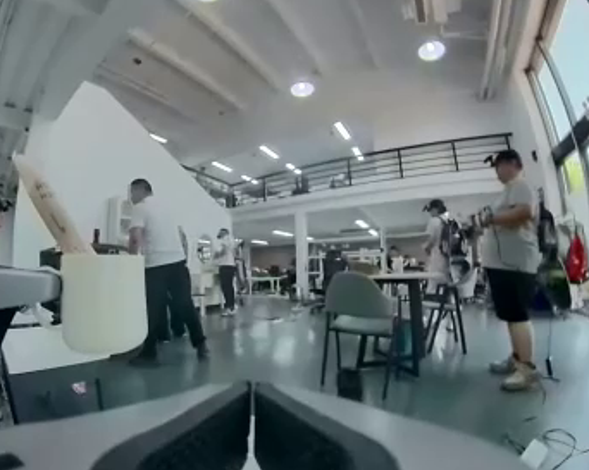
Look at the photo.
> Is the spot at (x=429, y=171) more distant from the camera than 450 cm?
Yes.
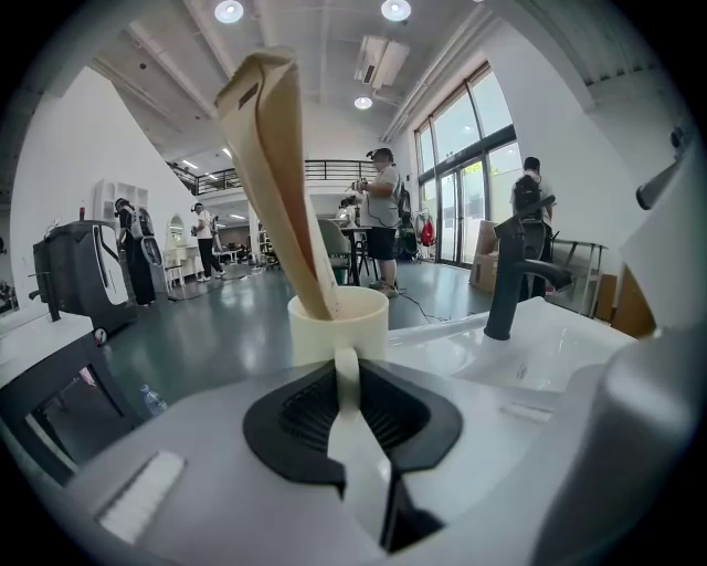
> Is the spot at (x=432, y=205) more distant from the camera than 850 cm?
No.
